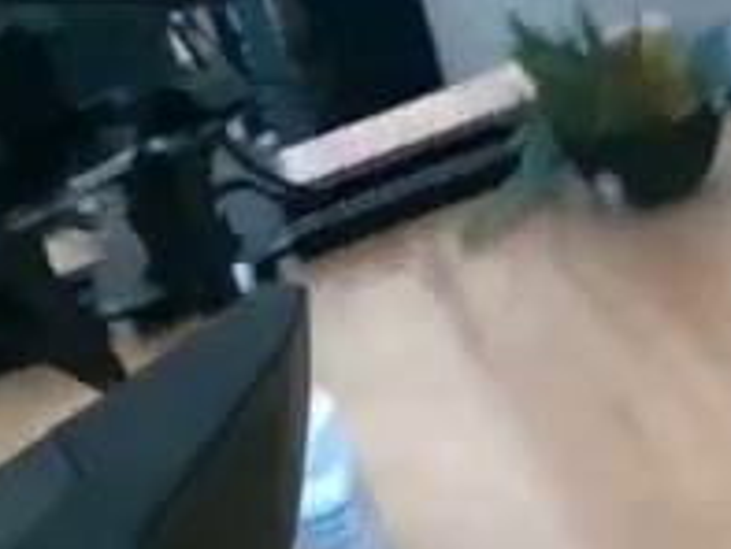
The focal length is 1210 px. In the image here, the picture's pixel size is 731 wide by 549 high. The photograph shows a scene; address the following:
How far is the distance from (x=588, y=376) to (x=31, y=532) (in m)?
0.527

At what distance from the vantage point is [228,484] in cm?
8.4

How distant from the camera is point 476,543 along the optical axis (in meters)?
0.506

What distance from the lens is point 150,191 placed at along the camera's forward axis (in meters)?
0.516

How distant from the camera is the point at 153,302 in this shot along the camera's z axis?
0.736m

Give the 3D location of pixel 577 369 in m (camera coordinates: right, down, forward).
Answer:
(0.104, 0.045, 0.586)

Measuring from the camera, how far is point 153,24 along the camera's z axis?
46.9 centimetres

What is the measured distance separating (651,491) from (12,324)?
264 mm

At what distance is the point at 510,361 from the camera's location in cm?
60.6

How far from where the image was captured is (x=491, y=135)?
813 mm

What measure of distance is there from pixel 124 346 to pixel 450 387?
0.762 feet

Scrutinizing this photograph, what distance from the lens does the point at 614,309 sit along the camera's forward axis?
620mm

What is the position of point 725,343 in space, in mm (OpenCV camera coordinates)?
(172, 32, 566)

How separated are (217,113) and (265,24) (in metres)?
2.328

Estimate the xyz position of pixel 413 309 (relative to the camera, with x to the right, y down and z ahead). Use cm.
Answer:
(2.8, 1.9, 68.0)

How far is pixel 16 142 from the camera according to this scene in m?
0.459

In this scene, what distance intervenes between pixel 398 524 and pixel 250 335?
1.460ft
